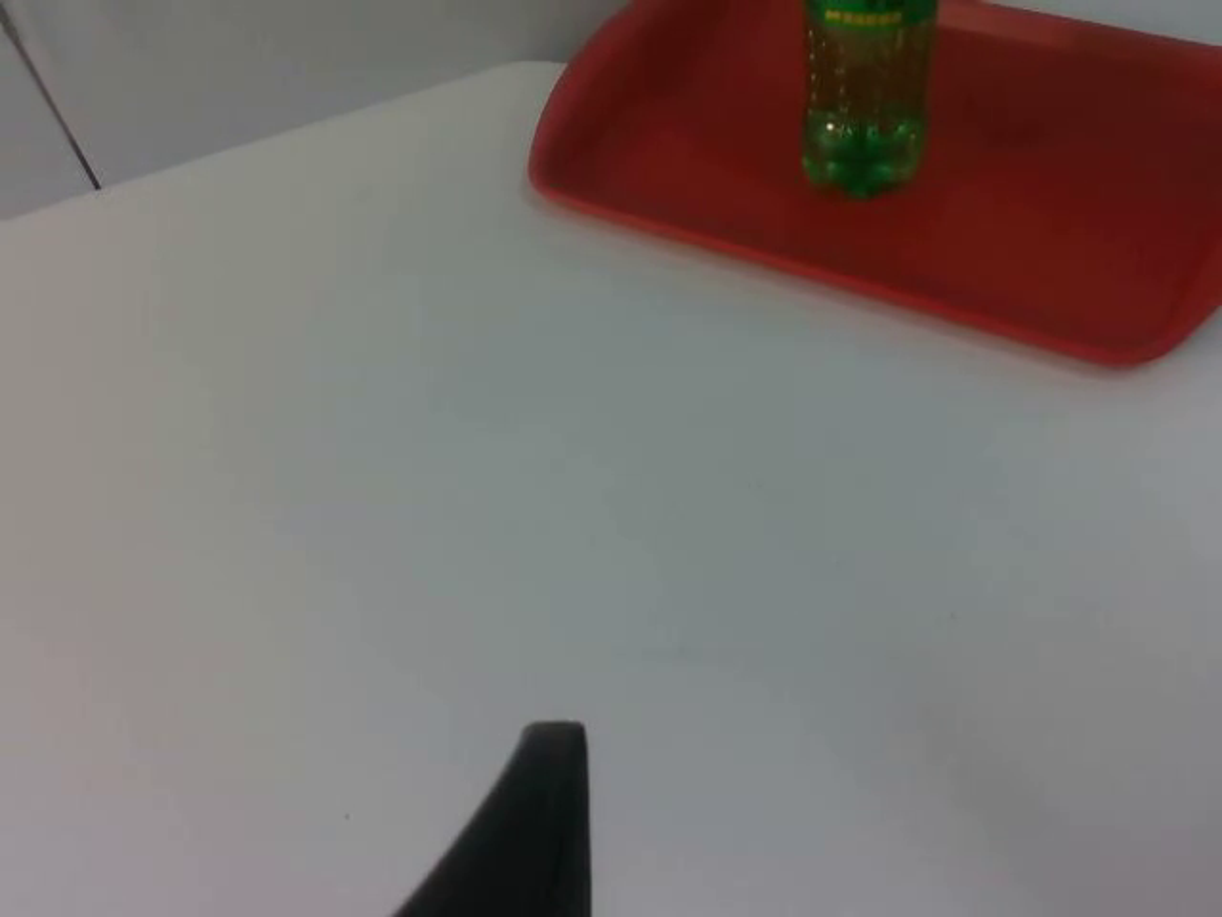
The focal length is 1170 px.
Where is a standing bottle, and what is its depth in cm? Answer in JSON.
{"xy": [867, 96], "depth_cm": 57.7}
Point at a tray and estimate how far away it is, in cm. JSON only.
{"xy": [1070, 287], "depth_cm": 55.8}
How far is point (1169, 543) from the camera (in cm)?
46.5
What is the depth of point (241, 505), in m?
0.531
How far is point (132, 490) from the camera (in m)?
0.544
